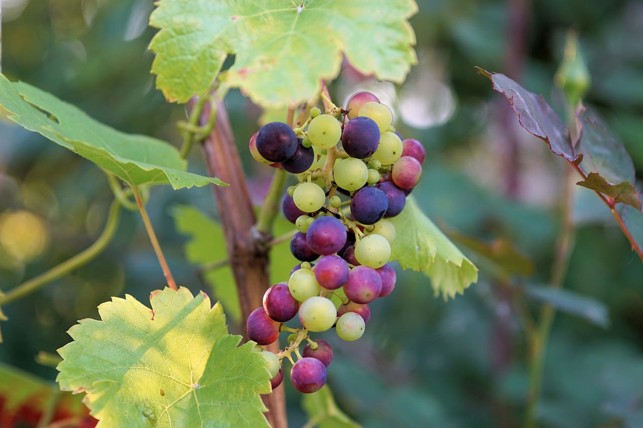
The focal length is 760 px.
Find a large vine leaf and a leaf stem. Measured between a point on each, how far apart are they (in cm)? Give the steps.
Large vine leaf: at (430, 252), depth ~ 31.2 cm
Leaf stem: at (153, 240), depth ~ 32.2 cm
Gap in the image plane ~ 11.5 cm
Depth gap = 32.2 - 31.2 = 1.0 cm
Straight-line distance = sqrt(gap in the image plane**2 + depth gap**2) = sqrt(11.5**2 + 1.0**2) = 11.5 cm
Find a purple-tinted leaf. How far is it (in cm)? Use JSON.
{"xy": [535, 116], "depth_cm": 29.7}
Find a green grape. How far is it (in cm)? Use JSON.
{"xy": [317, 313], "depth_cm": 25.4}
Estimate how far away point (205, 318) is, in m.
0.282
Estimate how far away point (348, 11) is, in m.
0.264
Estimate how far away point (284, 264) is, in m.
0.412
